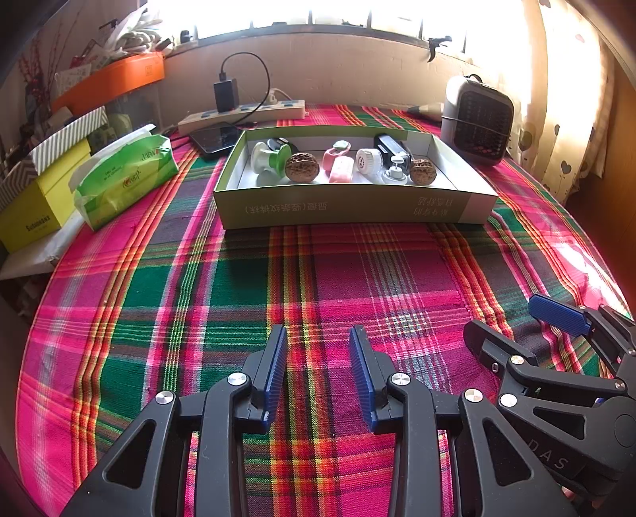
- pixel (233, 352) distance from lens (centimeters): 12.1
- camera-to-pixel (379, 344) distance (centimeters): 12.6
- pixel (233, 352) distance from pixel (280, 112) (centimeters): 41.7
- pixel (309, 287) distance from lens (centimeters): 15.0
- camera range to pixel (280, 112) (centimeters): 37.5
- more distant of pixel (382, 317) / pixel (186, 168): pixel (186, 168)
